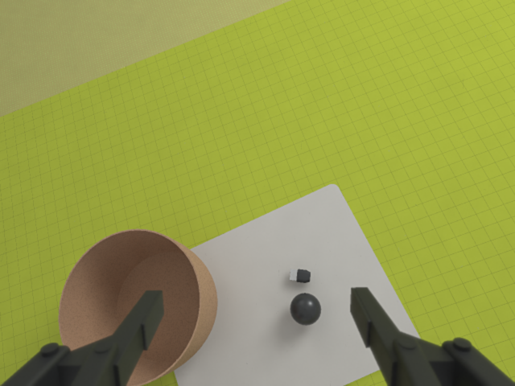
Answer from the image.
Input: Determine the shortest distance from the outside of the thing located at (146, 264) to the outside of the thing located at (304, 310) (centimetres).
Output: 9.4
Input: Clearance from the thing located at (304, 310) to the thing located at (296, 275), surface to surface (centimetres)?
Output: 1.5
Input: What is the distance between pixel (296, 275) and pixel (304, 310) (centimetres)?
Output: 5.4
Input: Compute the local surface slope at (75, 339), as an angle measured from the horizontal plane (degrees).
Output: 89
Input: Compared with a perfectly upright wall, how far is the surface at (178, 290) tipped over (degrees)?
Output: 90
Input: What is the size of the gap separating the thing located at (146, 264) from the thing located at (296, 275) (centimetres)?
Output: 9.9
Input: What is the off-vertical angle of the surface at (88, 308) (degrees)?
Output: 4
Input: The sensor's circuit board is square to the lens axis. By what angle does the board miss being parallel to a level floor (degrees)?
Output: 20
